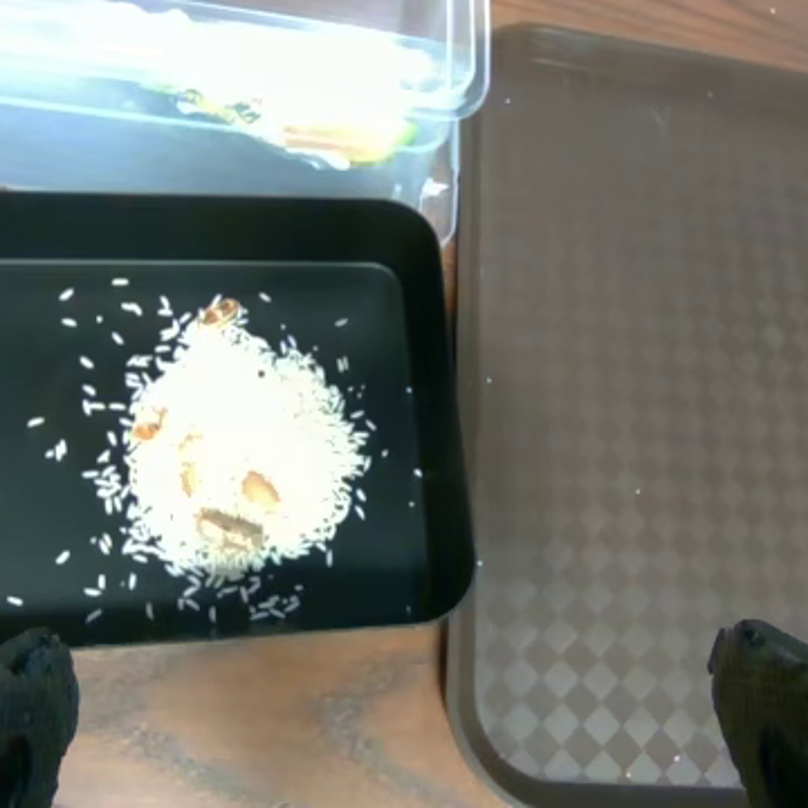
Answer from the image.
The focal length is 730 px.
Sideways distance, fingertips to the brown tray seen at [746, 445]? Roughly is fine. Right 18 cm
Distance the end effector must still advance to draw level with the brown tray seen at [746, 445]? Roughly is fine. ~25 cm
